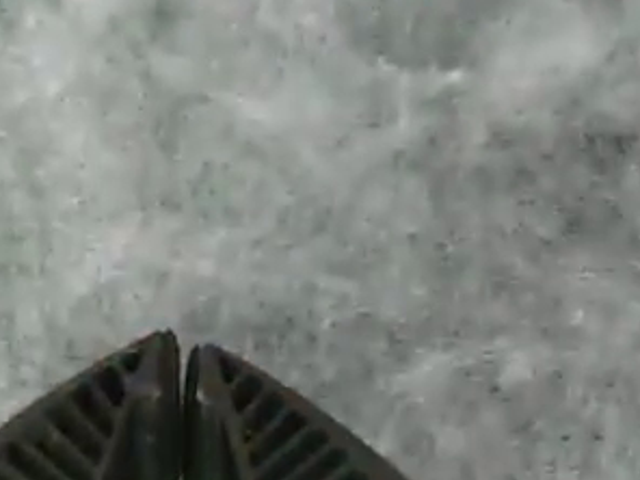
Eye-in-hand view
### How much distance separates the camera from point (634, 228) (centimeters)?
15.1 centimeters

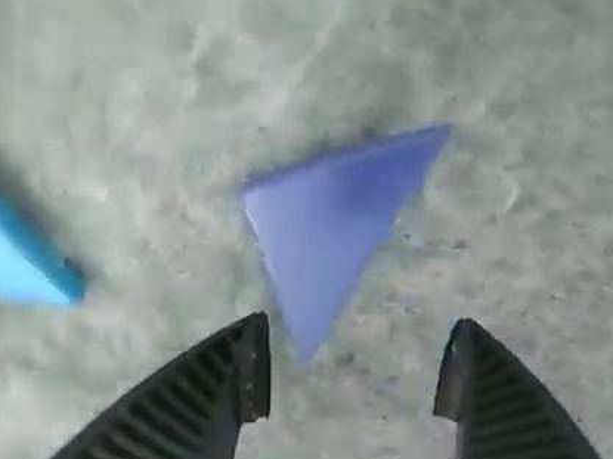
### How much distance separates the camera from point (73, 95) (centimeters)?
15.5 centimeters

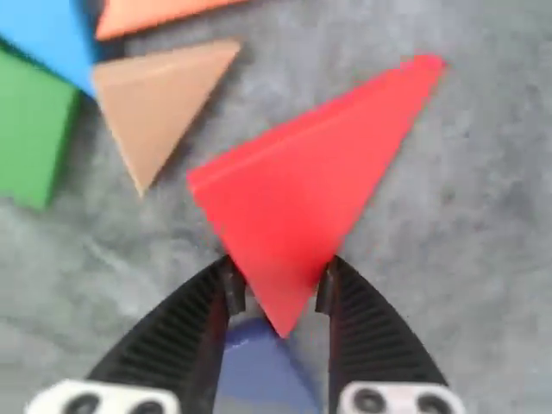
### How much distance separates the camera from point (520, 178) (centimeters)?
12.6 centimeters

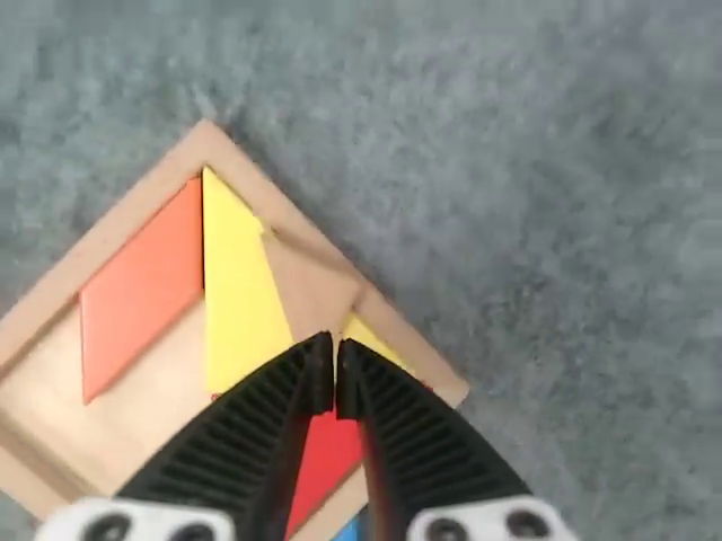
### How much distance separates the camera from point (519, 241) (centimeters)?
18.7 centimeters

